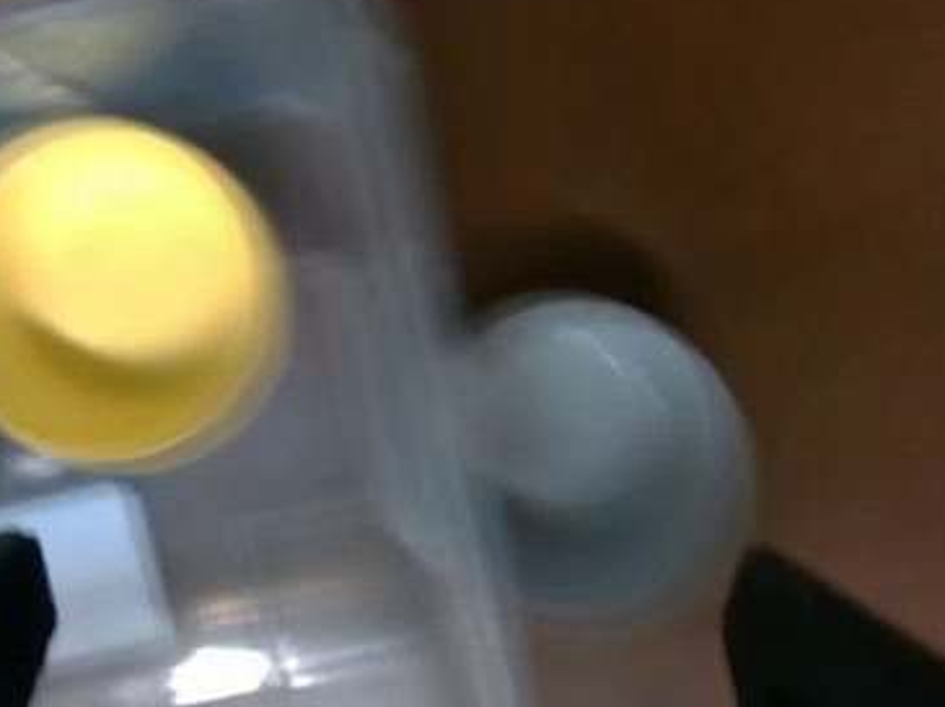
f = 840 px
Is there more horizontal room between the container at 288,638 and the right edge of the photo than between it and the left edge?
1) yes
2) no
1
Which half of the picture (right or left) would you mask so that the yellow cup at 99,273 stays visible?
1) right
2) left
1
